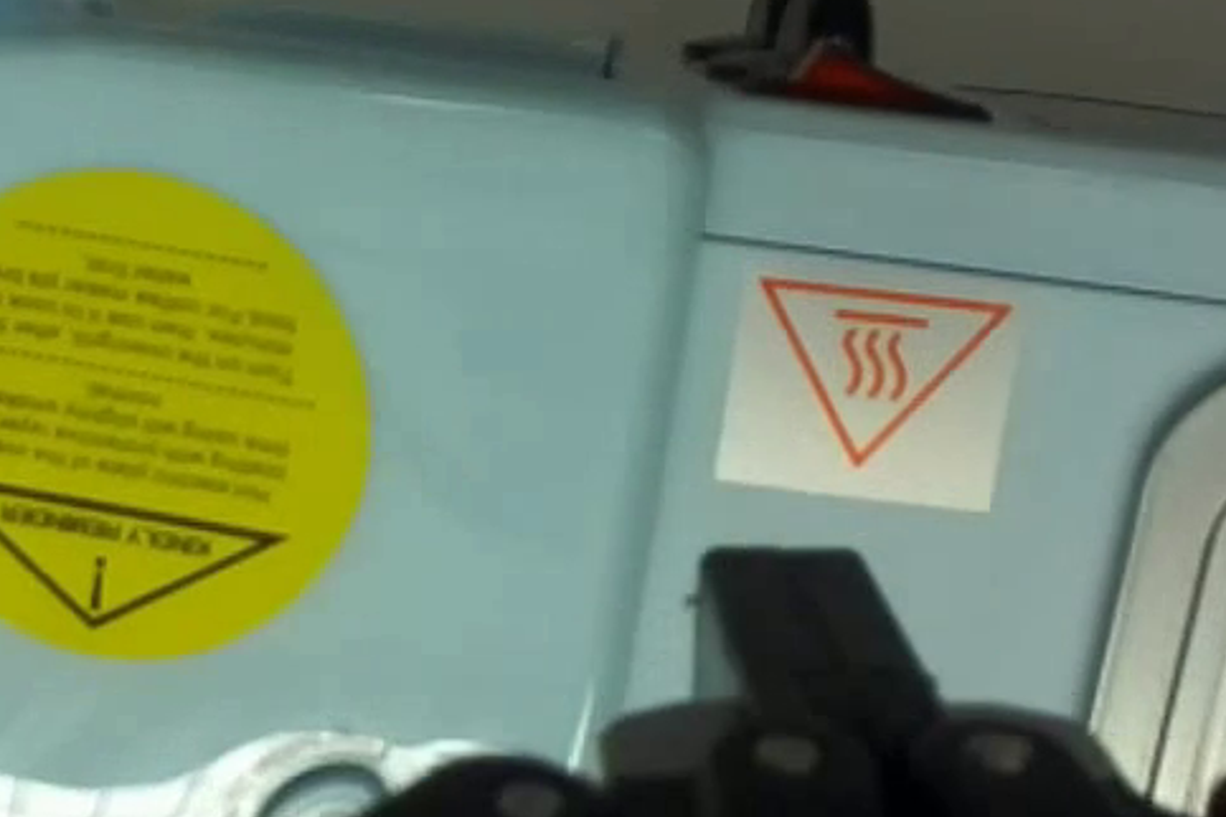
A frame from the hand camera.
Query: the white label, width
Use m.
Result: I'd say 0.035 meters.
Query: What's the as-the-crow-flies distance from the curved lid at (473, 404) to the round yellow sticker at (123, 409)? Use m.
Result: Roughly 0.045 meters in a straight line.
